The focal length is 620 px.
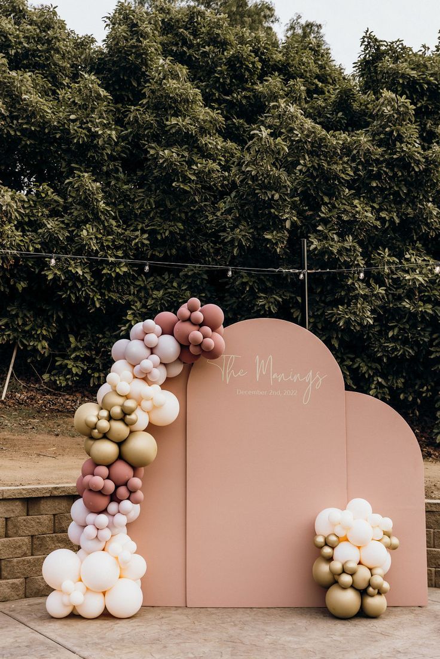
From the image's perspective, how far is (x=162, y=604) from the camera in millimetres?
4645

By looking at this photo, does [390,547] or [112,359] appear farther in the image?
[112,359]

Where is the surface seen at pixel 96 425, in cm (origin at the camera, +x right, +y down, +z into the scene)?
(-87, 68, 439)

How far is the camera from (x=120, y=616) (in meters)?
4.30

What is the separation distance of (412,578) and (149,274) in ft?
29.1

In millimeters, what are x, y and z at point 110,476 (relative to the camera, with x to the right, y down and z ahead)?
(-769, 1033, 4375)

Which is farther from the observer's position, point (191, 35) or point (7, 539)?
point (191, 35)

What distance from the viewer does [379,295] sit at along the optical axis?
11.2 meters

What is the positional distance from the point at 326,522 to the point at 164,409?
4.70ft

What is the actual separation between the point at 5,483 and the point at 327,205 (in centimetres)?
740

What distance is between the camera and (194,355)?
4.70 meters

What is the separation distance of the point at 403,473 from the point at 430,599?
3.35ft

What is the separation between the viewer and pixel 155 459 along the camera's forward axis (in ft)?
15.6

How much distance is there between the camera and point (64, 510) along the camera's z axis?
16.1ft

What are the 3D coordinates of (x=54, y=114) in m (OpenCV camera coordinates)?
(-3.31, -4.32, 12.50)

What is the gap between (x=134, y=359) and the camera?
4.62m

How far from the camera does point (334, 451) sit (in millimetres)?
4805

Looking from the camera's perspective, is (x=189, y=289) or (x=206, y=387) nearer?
(x=206, y=387)

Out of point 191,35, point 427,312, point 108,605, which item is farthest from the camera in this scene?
point 191,35

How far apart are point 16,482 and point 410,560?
5.18m

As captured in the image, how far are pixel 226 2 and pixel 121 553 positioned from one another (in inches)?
776

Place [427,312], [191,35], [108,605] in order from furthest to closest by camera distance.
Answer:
[191,35]
[427,312]
[108,605]

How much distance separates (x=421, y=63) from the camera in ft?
42.5
